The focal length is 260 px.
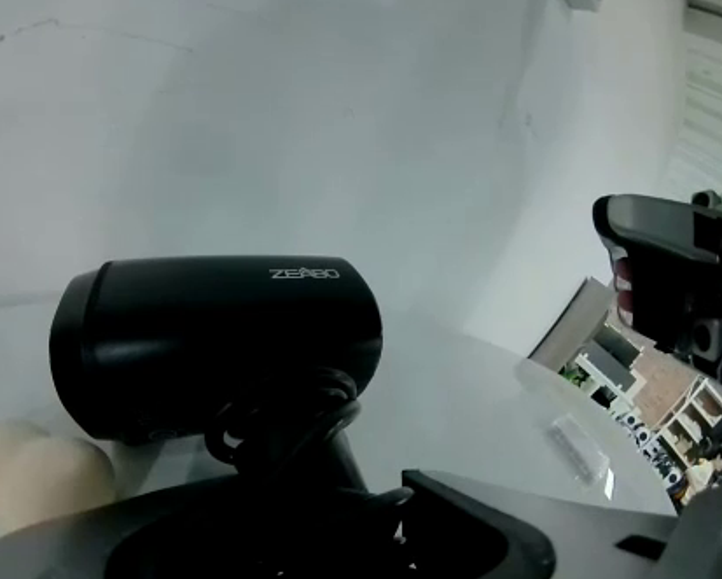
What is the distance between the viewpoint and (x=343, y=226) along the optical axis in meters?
0.277

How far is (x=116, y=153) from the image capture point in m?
0.137

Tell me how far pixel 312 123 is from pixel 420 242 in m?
0.196

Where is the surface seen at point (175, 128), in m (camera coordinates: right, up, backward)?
(-0.126, 0.123, -0.155)

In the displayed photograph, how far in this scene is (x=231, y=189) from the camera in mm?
201

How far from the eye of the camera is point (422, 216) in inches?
12.81

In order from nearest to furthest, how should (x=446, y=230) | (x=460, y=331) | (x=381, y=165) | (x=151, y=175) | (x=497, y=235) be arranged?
(x=151, y=175), (x=381, y=165), (x=446, y=230), (x=497, y=235), (x=460, y=331)

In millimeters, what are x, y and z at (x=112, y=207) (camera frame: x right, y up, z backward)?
(-182, 72, -151)

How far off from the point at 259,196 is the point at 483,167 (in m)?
0.282

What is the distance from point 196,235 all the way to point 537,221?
556 millimetres

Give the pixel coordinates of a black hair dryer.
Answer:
(217, 347)

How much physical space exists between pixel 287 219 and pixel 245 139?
0.078 meters

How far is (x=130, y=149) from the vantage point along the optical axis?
0.142 m

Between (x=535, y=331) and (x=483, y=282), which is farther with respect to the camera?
(x=535, y=331)

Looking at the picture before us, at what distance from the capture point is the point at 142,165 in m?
0.152

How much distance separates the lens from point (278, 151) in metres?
0.207

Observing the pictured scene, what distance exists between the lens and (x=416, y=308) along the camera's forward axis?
42.0 centimetres

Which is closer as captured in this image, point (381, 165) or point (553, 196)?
point (381, 165)
